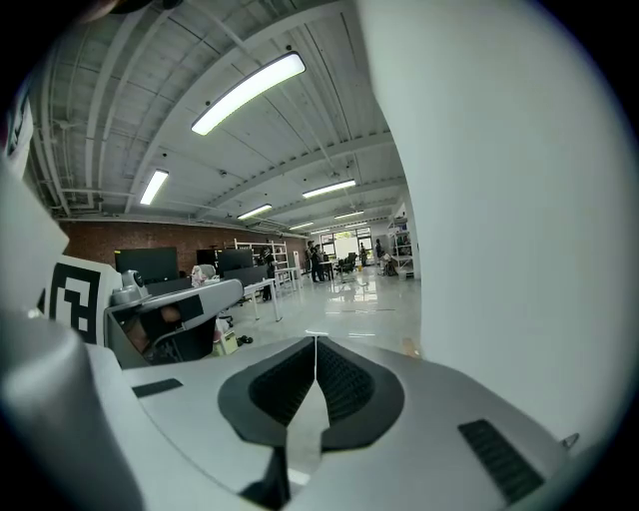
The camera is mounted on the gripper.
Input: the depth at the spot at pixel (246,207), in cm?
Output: It's roughly 454.1 cm from the lens.
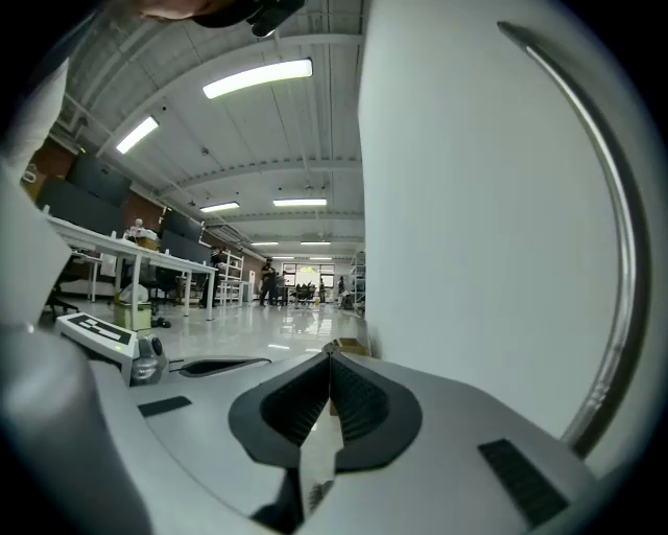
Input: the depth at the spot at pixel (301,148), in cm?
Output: It's roughly 230.6 cm from the lens.
